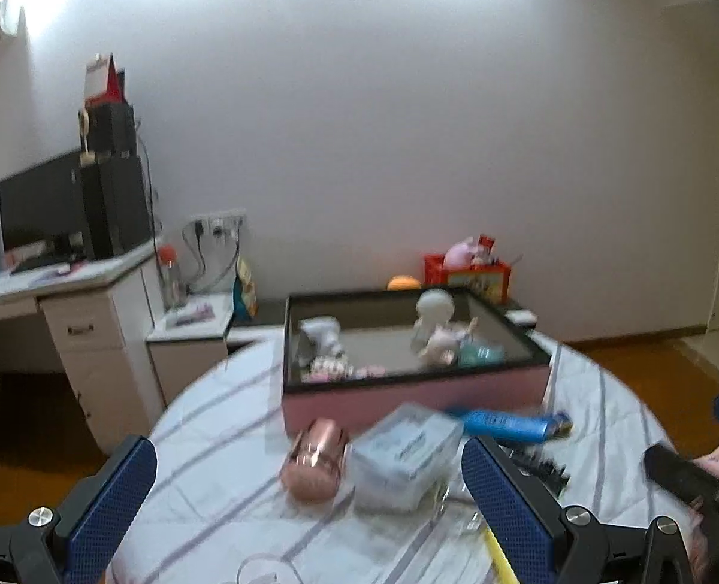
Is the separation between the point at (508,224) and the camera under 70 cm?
no

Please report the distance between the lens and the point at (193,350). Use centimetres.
around 118 cm

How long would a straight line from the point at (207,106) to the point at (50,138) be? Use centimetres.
around 81 cm

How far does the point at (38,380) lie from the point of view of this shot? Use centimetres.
around 153 cm

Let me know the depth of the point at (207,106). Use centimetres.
around 127 cm

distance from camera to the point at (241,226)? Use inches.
around 57 in

